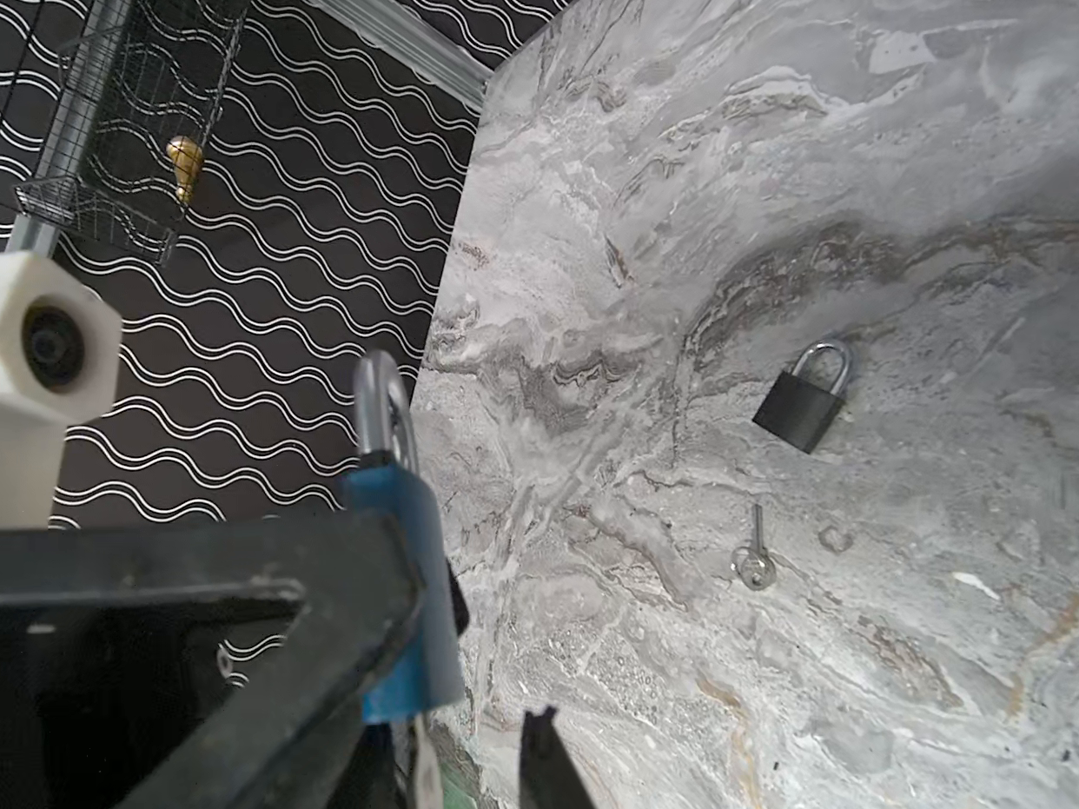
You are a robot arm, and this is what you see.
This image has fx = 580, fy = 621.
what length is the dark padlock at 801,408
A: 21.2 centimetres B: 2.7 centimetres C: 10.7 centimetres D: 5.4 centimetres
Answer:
D
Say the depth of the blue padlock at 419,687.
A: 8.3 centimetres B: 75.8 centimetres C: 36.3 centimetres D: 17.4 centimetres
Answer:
A
